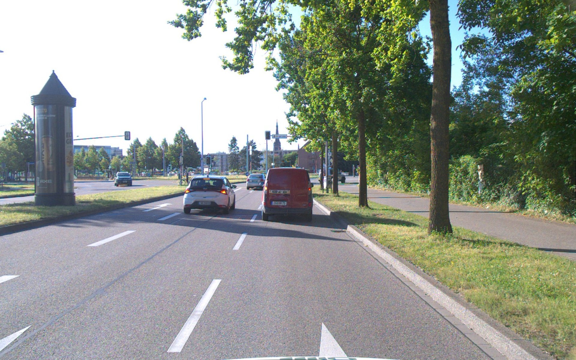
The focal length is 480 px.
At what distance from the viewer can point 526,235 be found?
11542 millimetres

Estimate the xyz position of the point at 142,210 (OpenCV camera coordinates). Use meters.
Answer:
(-6.37, 1.35, 20.48)

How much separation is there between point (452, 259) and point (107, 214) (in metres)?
14.4

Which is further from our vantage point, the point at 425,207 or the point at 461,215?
the point at 425,207

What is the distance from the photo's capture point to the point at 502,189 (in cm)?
1886

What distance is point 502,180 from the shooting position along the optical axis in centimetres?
1900

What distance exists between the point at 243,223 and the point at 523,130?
9.00 metres

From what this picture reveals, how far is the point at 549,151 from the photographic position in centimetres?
1351

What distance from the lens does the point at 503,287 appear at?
19.7 feet

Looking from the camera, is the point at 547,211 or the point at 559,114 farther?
the point at 547,211

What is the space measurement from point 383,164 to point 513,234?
28261 mm

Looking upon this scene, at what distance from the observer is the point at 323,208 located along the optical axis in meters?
23.1

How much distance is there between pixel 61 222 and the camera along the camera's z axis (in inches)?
603

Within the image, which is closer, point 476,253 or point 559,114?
point 476,253

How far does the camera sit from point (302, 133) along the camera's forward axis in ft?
123

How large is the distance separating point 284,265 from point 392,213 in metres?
10.6

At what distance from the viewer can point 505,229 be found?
12764 mm

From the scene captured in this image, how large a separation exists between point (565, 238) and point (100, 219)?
13.8 m

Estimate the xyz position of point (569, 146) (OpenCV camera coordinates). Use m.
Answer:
(7.60, -0.81, 13.28)

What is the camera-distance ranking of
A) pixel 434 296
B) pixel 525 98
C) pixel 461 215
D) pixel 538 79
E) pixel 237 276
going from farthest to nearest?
pixel 461 215 → pixel 525 98 → pixel 538 79 → pixel 237 276 → pixel 434 296

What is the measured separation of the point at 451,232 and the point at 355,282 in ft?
17.3

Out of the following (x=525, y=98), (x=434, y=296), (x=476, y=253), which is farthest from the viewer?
(x=525, y=98)

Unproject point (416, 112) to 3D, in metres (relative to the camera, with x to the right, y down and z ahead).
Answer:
(4.45, -2.23, 17.42)
